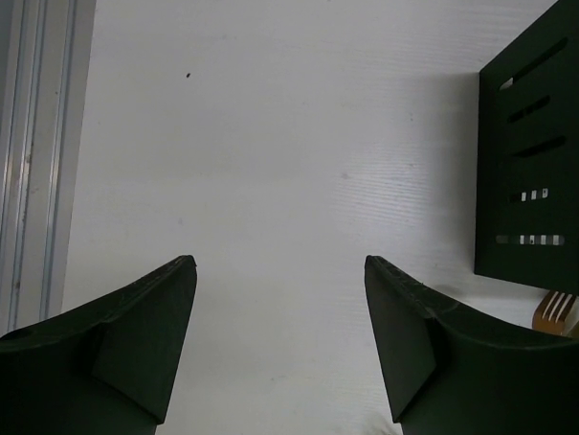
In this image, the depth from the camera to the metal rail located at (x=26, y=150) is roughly fifteen inches.
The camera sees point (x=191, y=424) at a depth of thirteen inches.
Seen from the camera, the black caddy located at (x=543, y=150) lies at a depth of ten inches.
